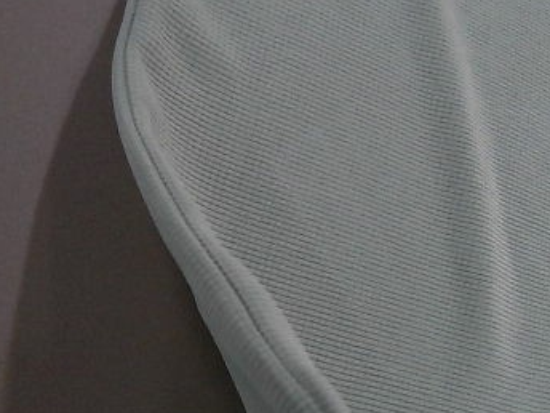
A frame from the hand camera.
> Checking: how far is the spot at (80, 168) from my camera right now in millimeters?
222
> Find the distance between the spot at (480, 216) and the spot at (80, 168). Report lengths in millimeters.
146
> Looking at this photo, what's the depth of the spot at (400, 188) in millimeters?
267
